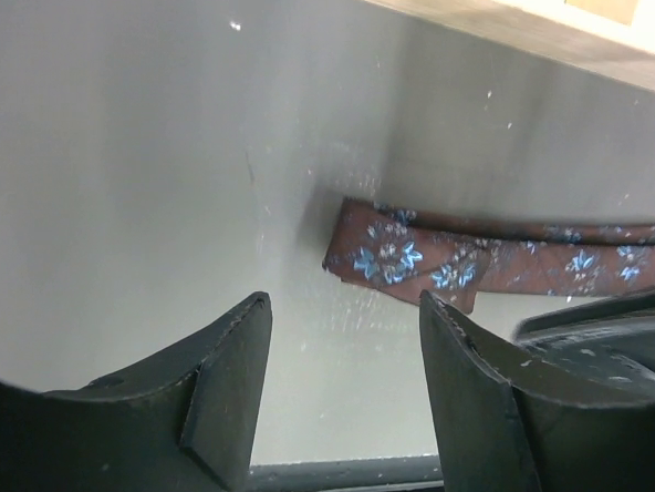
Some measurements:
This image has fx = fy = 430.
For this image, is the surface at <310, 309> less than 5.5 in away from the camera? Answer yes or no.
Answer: No
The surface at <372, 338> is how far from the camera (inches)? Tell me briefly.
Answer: From the viewpoint of this photo, the surface at <372, 338> is 9.7 in away.
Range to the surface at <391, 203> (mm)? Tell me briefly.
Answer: In this image, the depth of the surface at <391, 203> is roughly 226 mm.
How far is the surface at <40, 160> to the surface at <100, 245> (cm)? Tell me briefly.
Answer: Measured point to point, the surface at <40, 160> and the surface at <100, 245> are 4.2 cm apart.
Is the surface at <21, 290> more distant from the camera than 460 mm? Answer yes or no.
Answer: No
